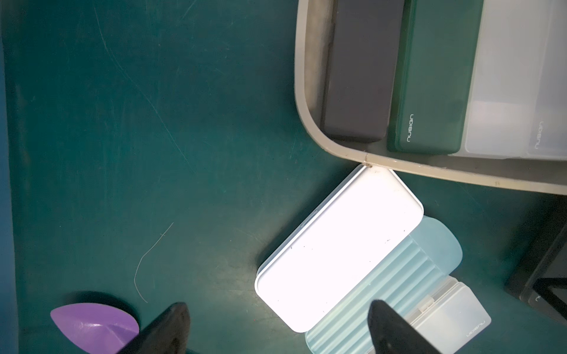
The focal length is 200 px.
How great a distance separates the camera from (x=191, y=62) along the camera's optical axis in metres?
0.224

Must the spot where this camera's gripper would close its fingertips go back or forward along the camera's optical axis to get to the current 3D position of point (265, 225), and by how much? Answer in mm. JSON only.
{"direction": "forward", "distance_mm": 149}

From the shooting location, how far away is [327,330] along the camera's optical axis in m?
0.249

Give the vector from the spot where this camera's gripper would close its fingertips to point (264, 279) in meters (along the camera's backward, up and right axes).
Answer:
(-0.131, -0.052, -0.019)

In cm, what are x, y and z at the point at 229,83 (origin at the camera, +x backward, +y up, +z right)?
(-22.7, 10.9, -5.9)

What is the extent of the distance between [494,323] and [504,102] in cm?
26.8

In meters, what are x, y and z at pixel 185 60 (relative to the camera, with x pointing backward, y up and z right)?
(-0.224, 0.131, -0.107)

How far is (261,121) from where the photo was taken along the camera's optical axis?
0.760 ft

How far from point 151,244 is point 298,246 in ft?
0.594

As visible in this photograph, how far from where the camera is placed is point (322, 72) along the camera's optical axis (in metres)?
0.225

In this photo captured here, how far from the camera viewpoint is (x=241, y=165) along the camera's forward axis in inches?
9.32

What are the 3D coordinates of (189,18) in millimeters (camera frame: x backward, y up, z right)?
(-220, 173, -101)

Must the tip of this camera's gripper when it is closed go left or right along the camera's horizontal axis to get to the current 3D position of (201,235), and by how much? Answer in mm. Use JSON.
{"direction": "left", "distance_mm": 98}

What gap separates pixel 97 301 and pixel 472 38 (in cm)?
51.8

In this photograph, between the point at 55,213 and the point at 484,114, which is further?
the point at 55,213

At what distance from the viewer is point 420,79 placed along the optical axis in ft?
0.681

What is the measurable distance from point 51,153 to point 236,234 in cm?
23.4

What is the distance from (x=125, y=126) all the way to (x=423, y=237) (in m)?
0.370

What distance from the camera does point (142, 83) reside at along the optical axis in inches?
8.90

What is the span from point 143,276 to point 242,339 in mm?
149

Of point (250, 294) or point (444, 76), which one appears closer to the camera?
point (444, 76)

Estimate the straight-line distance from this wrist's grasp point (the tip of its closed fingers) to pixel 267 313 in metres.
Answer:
0.194

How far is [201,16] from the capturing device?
0.220 meters

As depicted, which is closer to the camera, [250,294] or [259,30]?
[259,30]

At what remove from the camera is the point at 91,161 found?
0.769 feet
